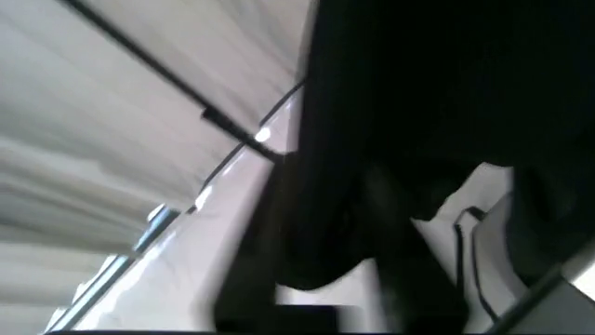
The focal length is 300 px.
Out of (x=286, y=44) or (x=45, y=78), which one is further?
(x=286, y=44)

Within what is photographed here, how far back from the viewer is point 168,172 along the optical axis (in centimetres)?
155.0

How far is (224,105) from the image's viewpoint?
1495 mm

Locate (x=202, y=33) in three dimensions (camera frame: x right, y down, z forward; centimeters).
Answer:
(-40.0, -58.1, 128.0)

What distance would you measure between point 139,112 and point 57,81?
30.7 cm

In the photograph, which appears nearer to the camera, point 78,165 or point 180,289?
point 78,165

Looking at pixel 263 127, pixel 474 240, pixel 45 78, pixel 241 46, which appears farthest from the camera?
pixel 263 127

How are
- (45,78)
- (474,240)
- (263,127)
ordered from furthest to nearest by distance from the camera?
(263,127) > (45,78) > (474,240)

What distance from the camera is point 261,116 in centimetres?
164.4

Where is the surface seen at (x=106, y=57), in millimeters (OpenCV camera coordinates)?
(-714, -422, 1124)

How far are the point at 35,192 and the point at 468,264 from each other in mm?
1611

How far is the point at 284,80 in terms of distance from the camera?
1.597 metres

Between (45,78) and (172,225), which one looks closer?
(45,78)

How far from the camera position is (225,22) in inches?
50.99

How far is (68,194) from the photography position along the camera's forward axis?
1312mm

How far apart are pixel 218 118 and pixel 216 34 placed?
84.7 cm

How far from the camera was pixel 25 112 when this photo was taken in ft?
3.550

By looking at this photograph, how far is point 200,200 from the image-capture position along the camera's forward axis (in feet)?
5.515

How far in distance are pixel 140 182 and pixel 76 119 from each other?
382 millimetres

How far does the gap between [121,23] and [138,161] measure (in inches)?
24.02

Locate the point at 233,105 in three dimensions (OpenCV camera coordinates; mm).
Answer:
(-316, -322, 1532)

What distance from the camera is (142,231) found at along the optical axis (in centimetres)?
164.3

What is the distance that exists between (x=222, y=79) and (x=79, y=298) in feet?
5.021
